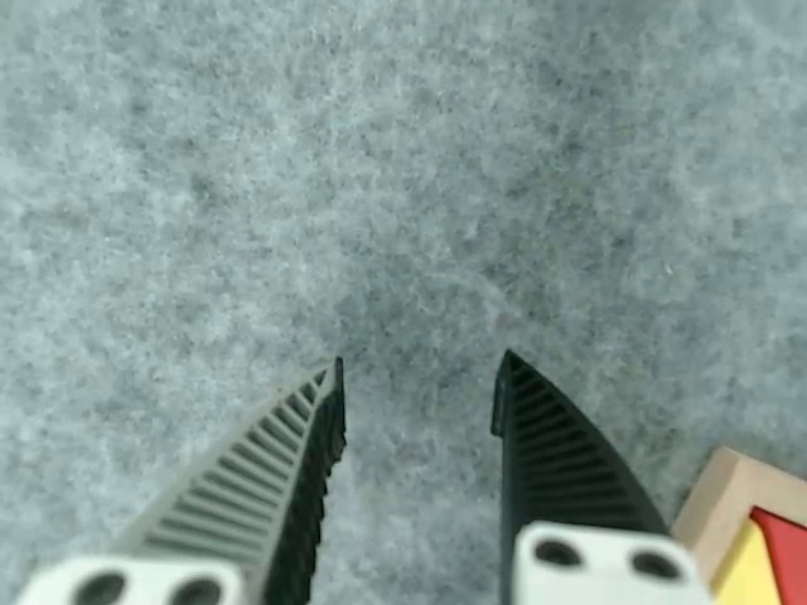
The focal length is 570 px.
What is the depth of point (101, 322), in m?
0.12
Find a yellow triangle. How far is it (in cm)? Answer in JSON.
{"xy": [744, 580], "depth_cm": 14.4}
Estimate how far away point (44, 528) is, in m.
0.13
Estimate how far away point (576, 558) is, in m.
0.07
